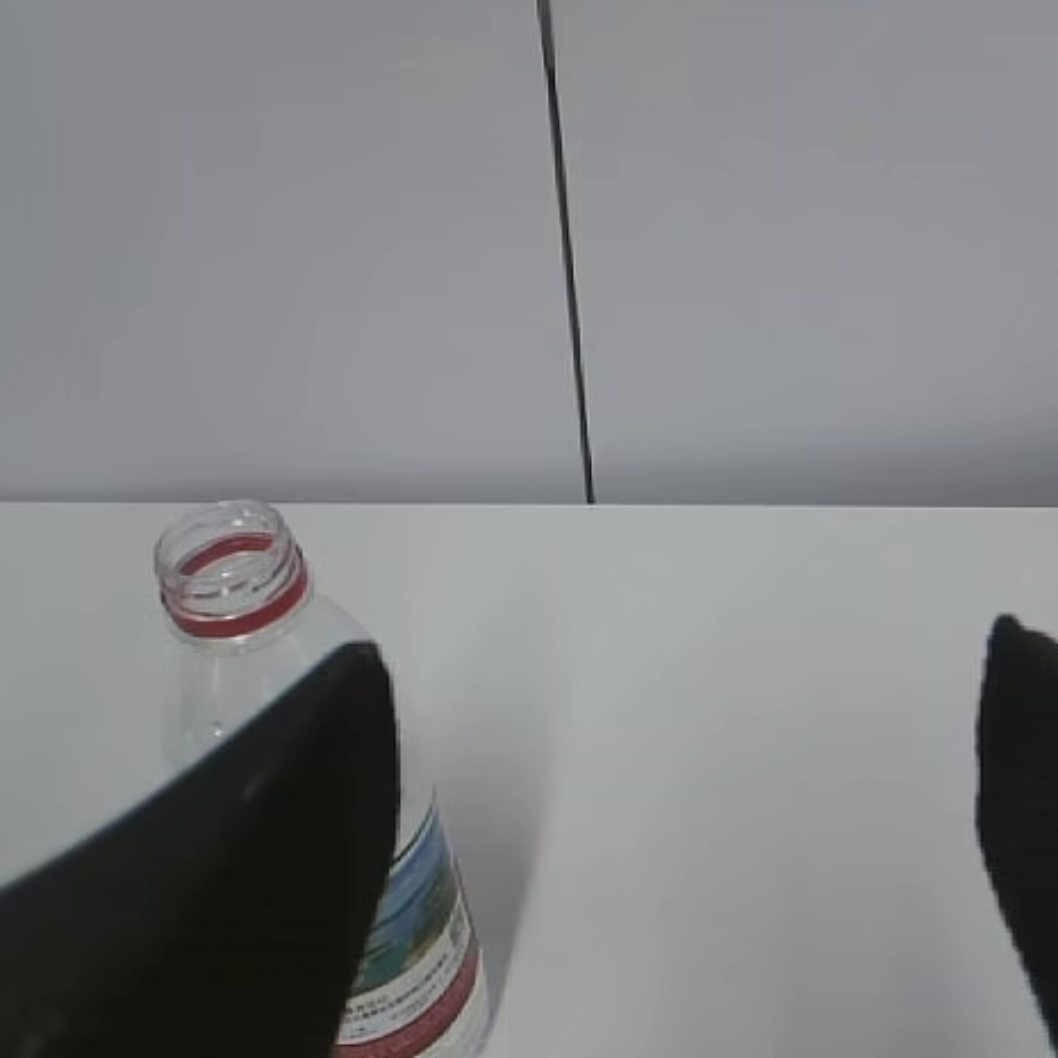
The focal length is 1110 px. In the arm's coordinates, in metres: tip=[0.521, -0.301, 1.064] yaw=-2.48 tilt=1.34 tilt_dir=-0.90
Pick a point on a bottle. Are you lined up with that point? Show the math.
Bottle: at (240, 588)
Where the gripper would land if it went straight down: below the picture
Gap right in the picture: about -0.100 m
Gap up in the picture: about 0.107 m
Picture right, in the arm's axes = (cos(yaw), sin(yaw)) = (cos(-2.48), sin(-2.48)) = (-0.789, -0.614)
Picture up, in the arm's axes = (-sin(yaw), cos(yaw)) = (0.614, -0.789)
Move = gap right * picture right + gap up * picture up = -0.100 * (-0.789, -0.614) + 0.107 * (0.614, -0.789) = (0.145, -0.023) m
New position = tip + move = (0.521, -0.301) + (0.145, -0.023) = (0.666, -0.324) m
Distance to move = sqrt(0.145^2 + (-0.023)^2) = 0.147 m
Lined up (within 0.02 m)? 0.147 >= 0.02, so no
